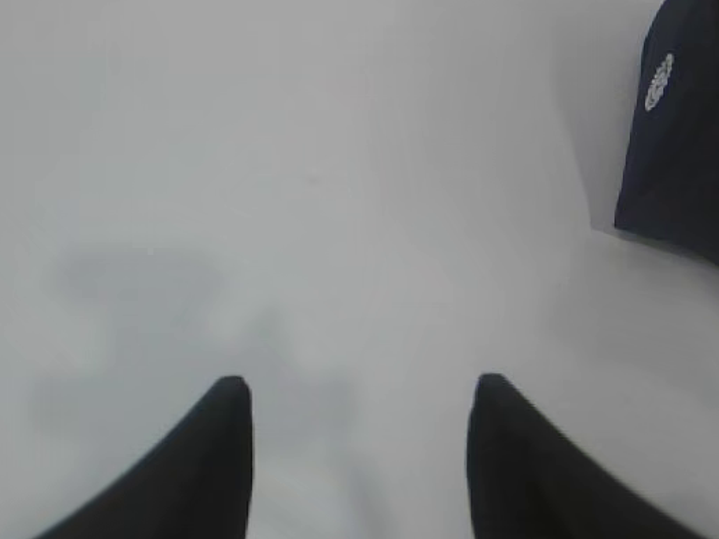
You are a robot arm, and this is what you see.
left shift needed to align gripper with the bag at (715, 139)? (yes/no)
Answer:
No
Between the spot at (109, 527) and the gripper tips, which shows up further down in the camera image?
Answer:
The spot at (109, 527)
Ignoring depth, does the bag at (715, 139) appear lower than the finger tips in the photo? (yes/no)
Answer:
No
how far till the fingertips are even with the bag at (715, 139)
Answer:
234 mm
